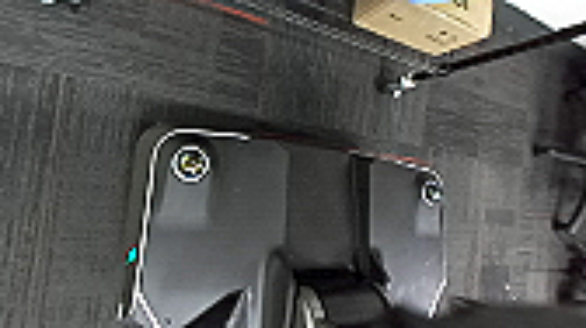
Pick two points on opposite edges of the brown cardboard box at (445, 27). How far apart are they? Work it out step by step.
True span ≈ 26.4 cm
Edge pixels: (367, 27), (490, 27)
Span in the image = 490 - 367 = 123 px
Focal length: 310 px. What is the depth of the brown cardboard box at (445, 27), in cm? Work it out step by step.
Depth = focal length · true span / span in the image = 310 · 26.4 / 123 = 66.5 cm
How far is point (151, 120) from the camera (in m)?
0.70
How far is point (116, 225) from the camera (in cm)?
67.3
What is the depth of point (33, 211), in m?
0.61
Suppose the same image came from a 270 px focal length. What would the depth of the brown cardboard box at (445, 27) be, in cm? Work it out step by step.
Depth = focal length · true span / span in the image = 270 · 26.4 / 123 = 58.0 cm
